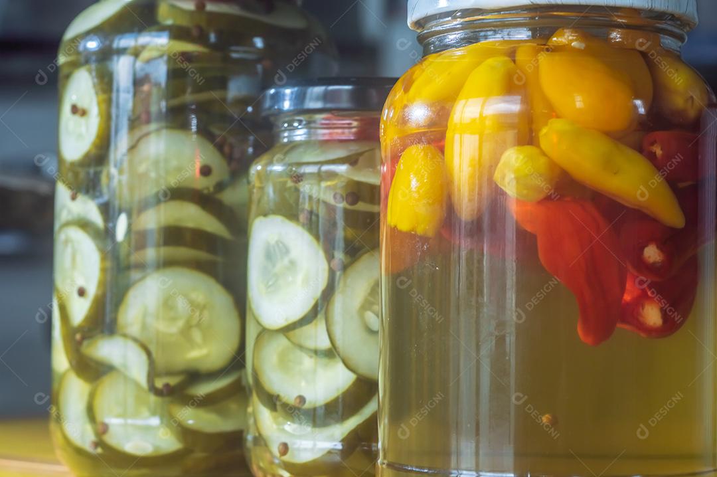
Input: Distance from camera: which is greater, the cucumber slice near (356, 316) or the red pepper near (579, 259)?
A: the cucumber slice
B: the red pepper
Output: A
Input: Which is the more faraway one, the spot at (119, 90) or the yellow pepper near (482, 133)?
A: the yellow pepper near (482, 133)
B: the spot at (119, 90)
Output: B
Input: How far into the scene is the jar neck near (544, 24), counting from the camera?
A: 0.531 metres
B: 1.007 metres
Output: A
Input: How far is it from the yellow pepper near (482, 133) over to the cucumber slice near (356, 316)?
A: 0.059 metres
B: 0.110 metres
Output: B
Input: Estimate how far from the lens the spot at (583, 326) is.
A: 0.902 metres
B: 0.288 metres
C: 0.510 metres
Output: C
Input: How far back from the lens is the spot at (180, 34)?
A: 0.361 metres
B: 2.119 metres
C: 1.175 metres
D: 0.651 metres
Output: D
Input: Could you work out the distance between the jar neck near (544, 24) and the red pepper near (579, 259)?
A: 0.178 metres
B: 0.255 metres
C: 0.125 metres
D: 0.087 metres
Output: D
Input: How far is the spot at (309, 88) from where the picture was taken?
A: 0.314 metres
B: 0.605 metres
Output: B
